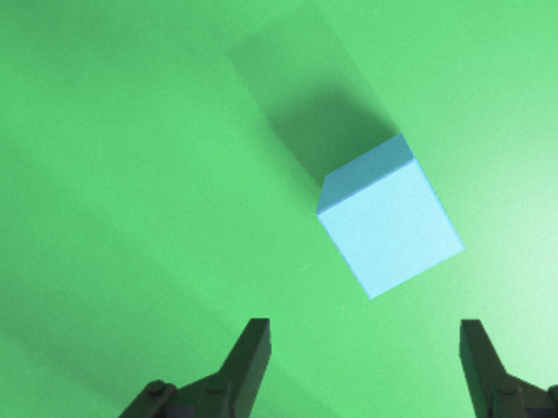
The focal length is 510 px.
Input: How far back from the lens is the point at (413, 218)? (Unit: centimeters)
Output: Relative to the camera, the point at (413, 218) sits at a depth of 24 cm.
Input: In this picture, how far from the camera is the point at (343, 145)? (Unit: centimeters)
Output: The distance from the camera to the point at (343, 145) is 31 cm.
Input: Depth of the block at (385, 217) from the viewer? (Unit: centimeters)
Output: Seen from the camera, the block at (385, 217) lies at a depth of 24 cm.
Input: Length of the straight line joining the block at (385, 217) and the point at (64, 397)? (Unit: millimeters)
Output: Taking depth into account, the block at (385, 217) and the point at (64, 397) are 278 mm apart.
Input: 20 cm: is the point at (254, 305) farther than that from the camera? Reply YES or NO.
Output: YES
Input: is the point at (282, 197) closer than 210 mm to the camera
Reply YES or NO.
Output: NO
